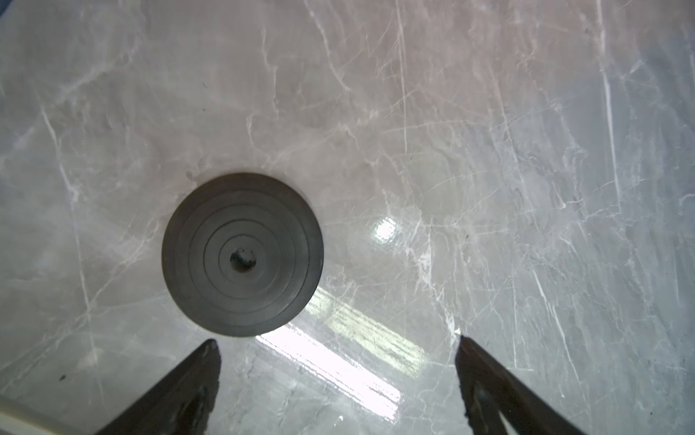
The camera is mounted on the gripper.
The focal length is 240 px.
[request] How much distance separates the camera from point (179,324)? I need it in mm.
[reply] 179 mm.
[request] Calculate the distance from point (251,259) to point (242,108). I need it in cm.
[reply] 10.4 cm.
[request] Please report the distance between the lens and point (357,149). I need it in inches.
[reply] 7.8 in.
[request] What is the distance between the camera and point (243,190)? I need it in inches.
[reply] 6.6 in.
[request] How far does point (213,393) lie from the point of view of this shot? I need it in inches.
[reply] 3.4 in.
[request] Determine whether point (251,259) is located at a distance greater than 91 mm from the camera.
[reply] Yes.
